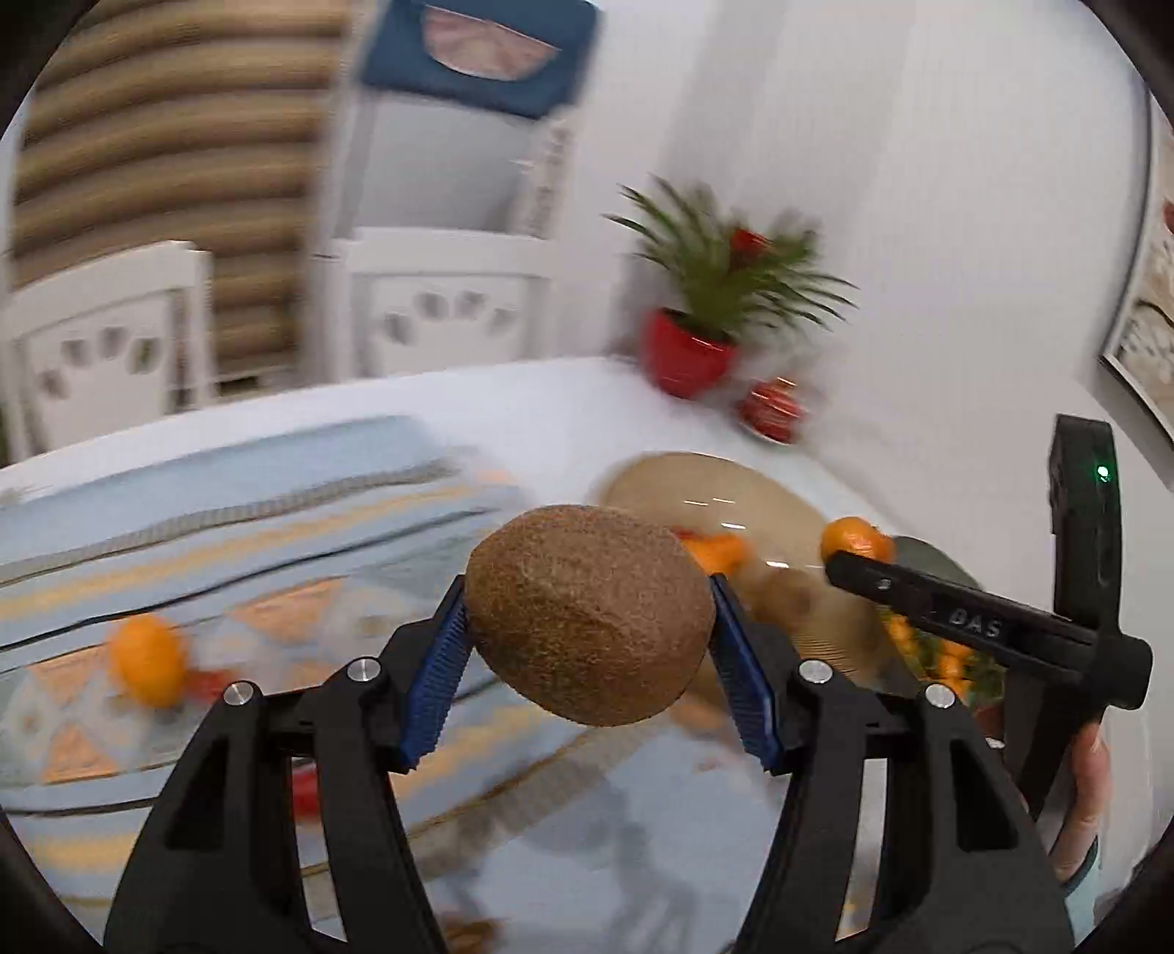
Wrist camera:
Prompt: With only a small cloth at hand, which would be easier to cover completely, the brown kiwi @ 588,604 or the red plant pot @ 682,362?
Response: the brown kiwi

Prompt: If someone claimed the red plant pot @ 682,362 is smaller than the brown kiwi, would they be in error?
Response: yes

Prompt: If the lens is focused on the green plant, should I tell the photographer to turn the focus farther or nearer to sharpen the brown kiwi?
Response: nearer

